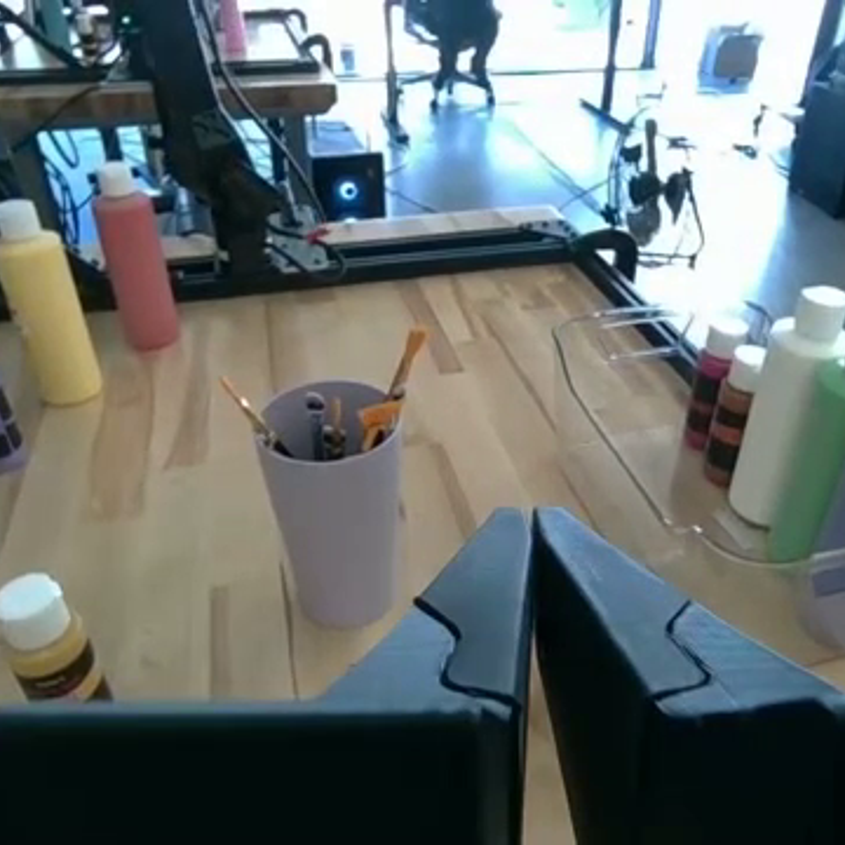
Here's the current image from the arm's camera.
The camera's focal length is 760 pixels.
Hit the yellow bottle located at (31,259) from its right side, as seen in the image: would it move toward the picture's middle?
A) yes
B) no
=> B
Is a small rightward camera yaw a good way to centre the small pink bottle located at (125,207)?
A) no
B) yes
=> A
